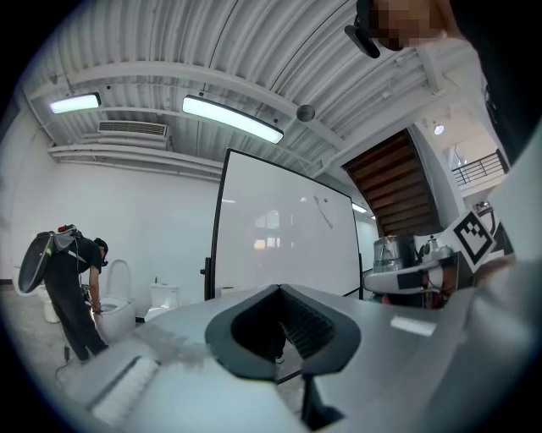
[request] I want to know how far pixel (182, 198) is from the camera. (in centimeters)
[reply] 203.7
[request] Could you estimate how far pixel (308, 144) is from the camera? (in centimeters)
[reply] 184.5
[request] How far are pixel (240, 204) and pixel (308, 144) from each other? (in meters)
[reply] 1.815
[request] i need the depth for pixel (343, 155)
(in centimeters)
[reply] 172.0
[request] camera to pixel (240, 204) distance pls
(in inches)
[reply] 24.3
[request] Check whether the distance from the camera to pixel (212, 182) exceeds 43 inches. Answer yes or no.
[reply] Yes.
